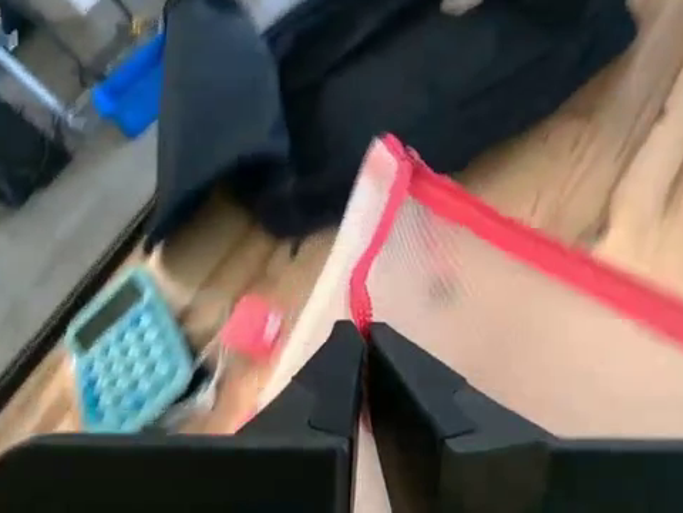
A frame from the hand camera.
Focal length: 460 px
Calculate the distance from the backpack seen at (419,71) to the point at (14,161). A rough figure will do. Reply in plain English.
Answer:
Roughly 96 inches.
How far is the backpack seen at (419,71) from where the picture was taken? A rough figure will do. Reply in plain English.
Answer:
About 19 inches from the camera.
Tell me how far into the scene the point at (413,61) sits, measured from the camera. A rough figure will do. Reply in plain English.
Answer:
19 inches from the camera.
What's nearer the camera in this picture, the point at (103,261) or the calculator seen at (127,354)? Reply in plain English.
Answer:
It's the calculator seen at (127,354).
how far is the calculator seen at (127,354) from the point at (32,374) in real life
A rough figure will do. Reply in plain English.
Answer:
I'd say 7 inches.
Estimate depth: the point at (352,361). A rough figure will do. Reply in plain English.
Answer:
It's about 3 inches away.
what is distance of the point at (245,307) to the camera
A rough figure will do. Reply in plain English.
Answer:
15 inches or so.
